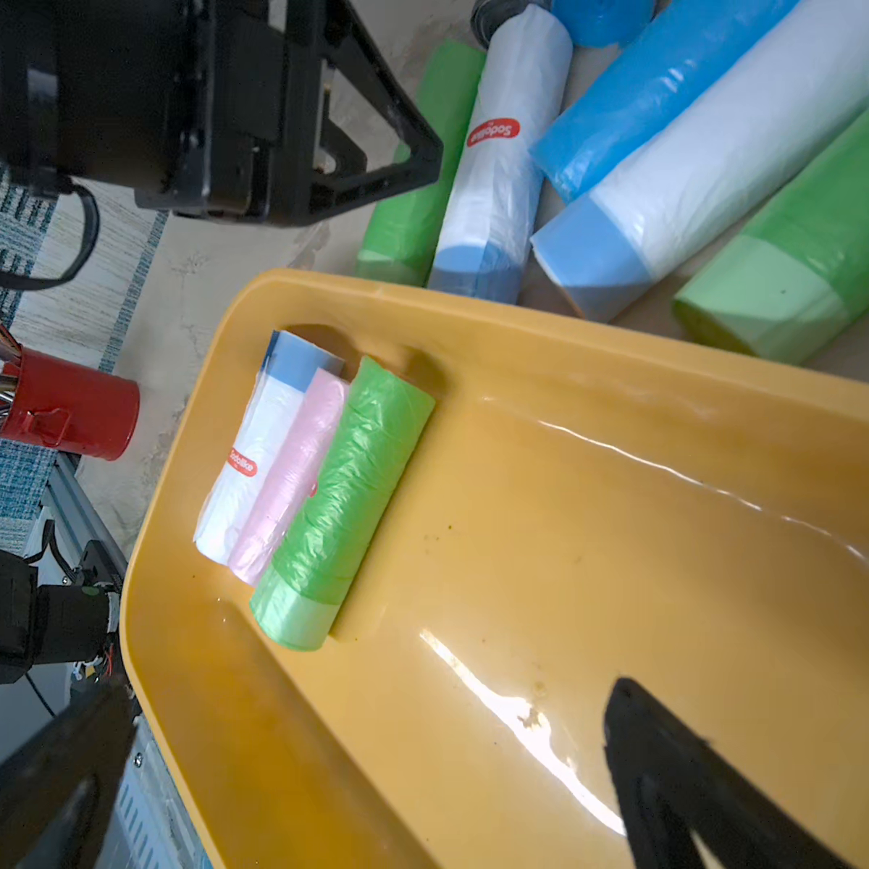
Query: If the white roll @ 493,203 and the blue roll @ 701,34 were packed in a box in reverse order from how the photo shows them, which side would the white roll @ 493,203 be on, left or right?
A) left
B) right
Result: B
Query: If the image were displayed upside down on a monitor, which of the white roll @ 493,203 or the blue roll @ 701,34 would a viewer see further up the screen?
A) the white roll
B) the blue roll
Result: A
Query: If the white roll @ 493,203 had been mistakenly moved to exactly where the blue roll @ 701,34 is, which way would it need to go back in the image, right or left?
A) left
B) right
Result: A
Query: Suppose the gripper picks items starting from the bottom of the frame and working up. Which of the blue roll @ 701,34 or the white roll @ 493,203 does it pick second?
A) the blue roll
B) the white roll
Result: A
Query: Taking x to grow rightward, would the offset dx = x_centre - x_object for the shallow yellow-orange tray @ 768,538 be negative or positive?
A) negative
B) positive
Result: A
